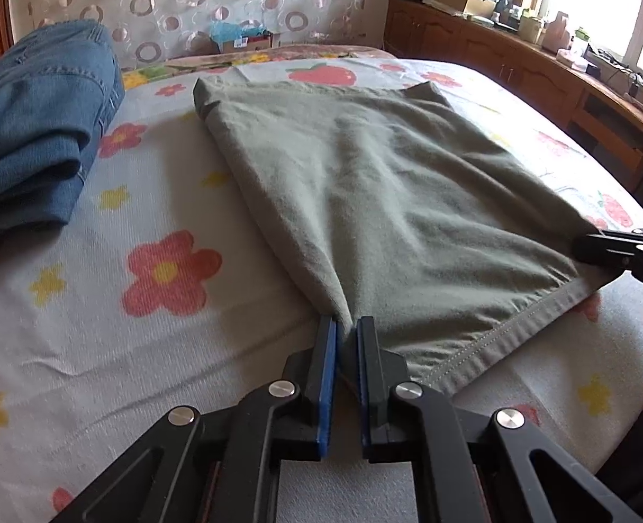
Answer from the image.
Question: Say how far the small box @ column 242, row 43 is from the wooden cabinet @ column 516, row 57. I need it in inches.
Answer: ~54.6 in.

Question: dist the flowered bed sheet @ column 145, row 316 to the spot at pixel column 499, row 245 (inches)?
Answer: ~7.2 in.

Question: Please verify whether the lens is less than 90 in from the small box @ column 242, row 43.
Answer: Yes.

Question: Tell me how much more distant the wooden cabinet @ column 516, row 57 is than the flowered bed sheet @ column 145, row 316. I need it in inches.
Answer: ~35.9 in.

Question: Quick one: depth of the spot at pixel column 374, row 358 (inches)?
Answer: ~3.6 in.

